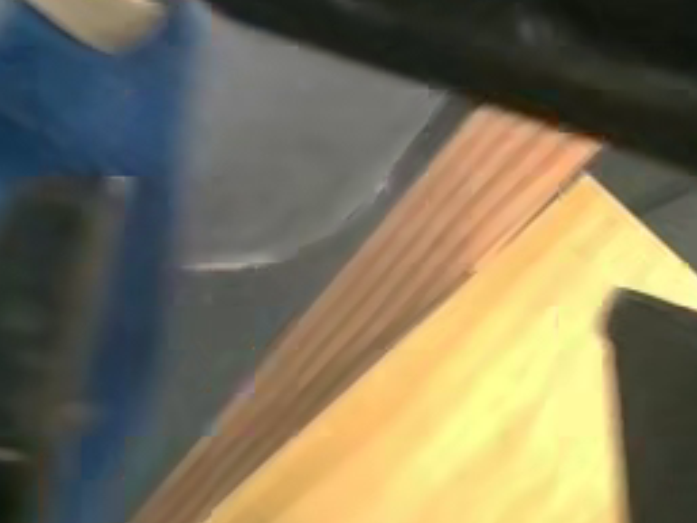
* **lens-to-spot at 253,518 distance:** 12.0 inches.
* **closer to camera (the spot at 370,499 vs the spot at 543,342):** The spot at 370,499.
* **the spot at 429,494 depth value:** 13.0 inches.
